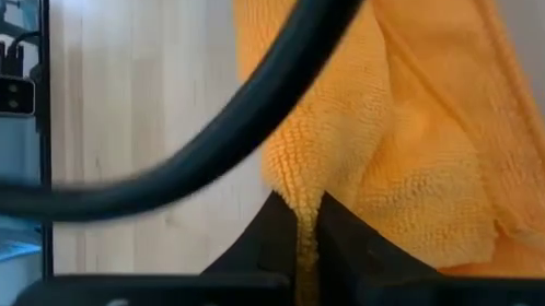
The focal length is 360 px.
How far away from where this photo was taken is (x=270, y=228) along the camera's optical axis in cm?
7.8

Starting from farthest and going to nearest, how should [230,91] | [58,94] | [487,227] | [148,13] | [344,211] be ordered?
[58,94] > [148,13] > [230,91] > [487,227] > [344,211]

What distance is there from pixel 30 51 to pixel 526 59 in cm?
49.3

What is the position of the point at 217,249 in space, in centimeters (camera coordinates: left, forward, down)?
(3.5, 22.4, 6.2)

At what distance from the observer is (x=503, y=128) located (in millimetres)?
128

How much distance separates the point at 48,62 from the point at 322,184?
0.44 m

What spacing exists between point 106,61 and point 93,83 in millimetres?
31

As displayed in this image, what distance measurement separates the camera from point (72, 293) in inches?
1.36

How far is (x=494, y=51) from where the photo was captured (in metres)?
0.13

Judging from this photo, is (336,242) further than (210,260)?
No

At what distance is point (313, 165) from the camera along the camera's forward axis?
0.327 ft

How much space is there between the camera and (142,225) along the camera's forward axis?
280 mm

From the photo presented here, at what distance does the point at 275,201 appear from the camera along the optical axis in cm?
9.7

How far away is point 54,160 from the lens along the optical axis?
0.40 metres

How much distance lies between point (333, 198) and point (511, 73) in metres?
0.08

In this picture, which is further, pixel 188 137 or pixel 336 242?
pixel 188 137

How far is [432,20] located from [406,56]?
0.056ft

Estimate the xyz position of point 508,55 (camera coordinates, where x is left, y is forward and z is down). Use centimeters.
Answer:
(-8.3, 12.8, -3.5)

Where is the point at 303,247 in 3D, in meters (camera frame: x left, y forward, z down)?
(-0.008, 0.088, 0.023)

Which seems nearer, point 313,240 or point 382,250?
point 382,250

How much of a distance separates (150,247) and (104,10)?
224 millimetres

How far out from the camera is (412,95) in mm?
137

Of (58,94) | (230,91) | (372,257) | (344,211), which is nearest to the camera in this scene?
(372,257)
